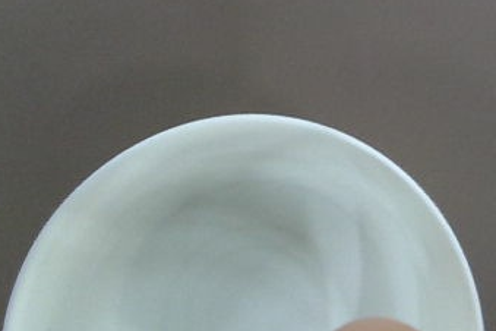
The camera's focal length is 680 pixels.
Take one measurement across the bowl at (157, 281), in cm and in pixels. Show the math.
Real span ~ 11.0 cm
Edges: (21, 270), (470, 270)
Span in pixels = 470 - 21 = 449 px
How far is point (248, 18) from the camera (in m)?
0.225
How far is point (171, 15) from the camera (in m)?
0.224
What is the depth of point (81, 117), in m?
0.218
